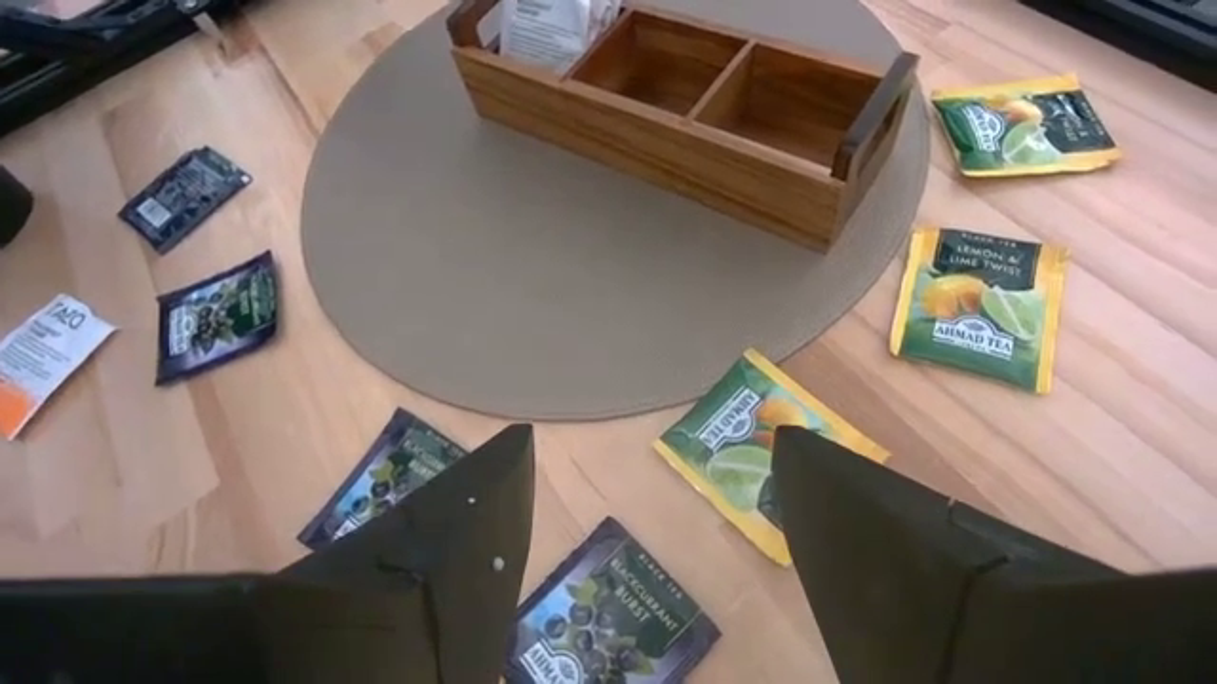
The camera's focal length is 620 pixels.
Filling the blank in 'the green-yellow packet @ (715,445) is to the ___ of the dark packet @ (221,312)', which word makes it false, left or right?

Left

Cutting a strip off one side of this photo to lose the dark packet @ (221,312) but keep the green-yellow packet @ (715,445), which side should I cut, right or left?

Left

Picture a shutter sliding down over the image from the top. Which gets covered first: the dark packet @ (221,312) or the green-yellow packet @ (715,445)?

The dark packet

